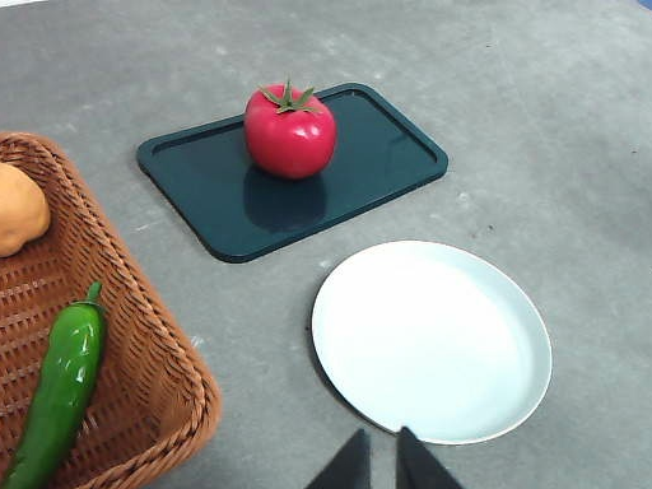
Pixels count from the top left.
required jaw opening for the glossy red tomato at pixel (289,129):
8.0cm
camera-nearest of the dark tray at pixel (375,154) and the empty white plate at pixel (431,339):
The empty white plate
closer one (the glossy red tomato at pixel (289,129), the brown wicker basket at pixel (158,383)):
The brown wicker basket
